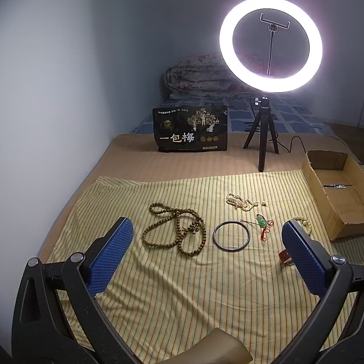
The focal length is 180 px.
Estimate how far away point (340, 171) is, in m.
0.450
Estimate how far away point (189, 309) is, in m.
0.218
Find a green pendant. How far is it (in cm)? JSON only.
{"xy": [260, 220], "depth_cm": 35.2}
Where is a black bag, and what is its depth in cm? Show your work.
Pixel: (190, 129)
Endpoints: (153, 129), (227, 128)
Size in the image = sqrt((227 - 153)**2 + (129 - 128)**2) = 74 px
Real size ~ 23.5 cm
Depth = focal length * real size / size in the image = 180 * 23.5 / 74 = 57.2 cm
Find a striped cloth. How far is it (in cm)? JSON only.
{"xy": [175, 290], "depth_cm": 24.1}
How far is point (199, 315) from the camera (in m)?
0.208
